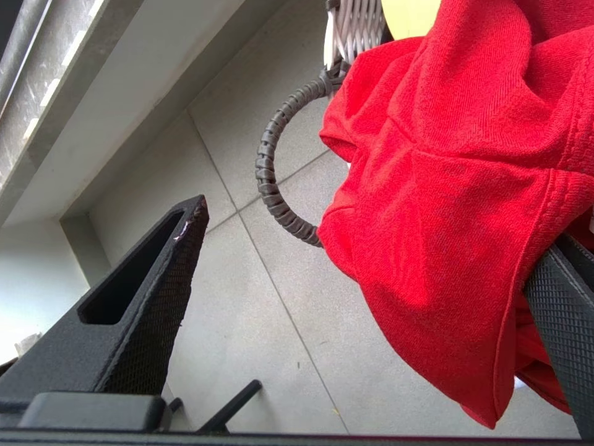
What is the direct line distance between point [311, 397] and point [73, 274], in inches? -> 29.7 in
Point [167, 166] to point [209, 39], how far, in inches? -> 13.6 in
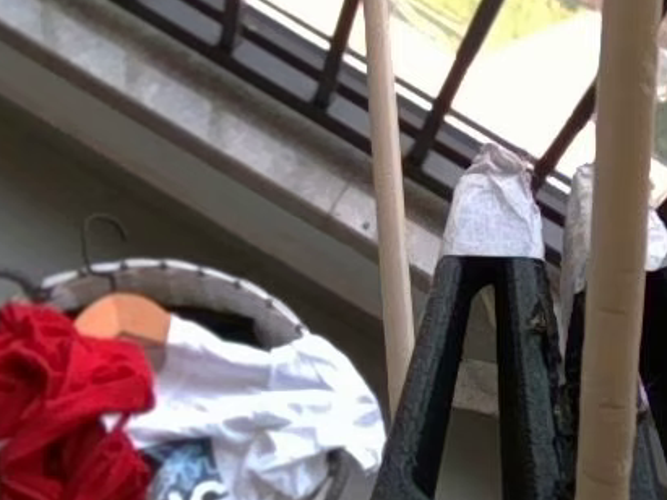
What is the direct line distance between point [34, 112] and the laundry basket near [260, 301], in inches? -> 19.6 in
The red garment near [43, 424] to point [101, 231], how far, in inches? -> 22.1 in
